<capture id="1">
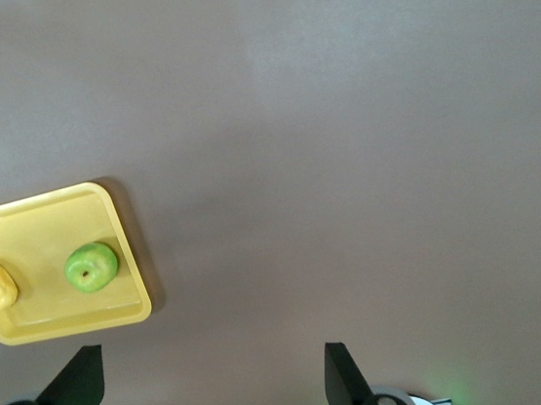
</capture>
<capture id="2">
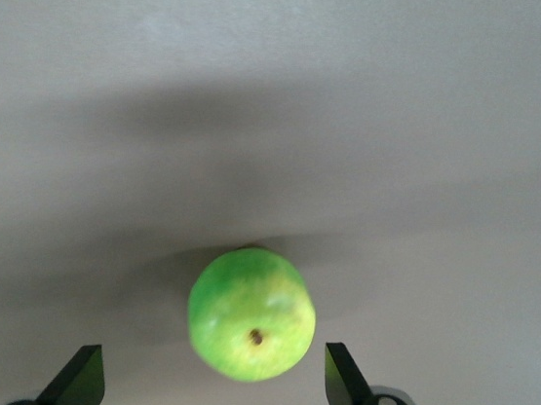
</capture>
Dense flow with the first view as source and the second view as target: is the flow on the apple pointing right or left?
right

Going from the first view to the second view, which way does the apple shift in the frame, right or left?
right

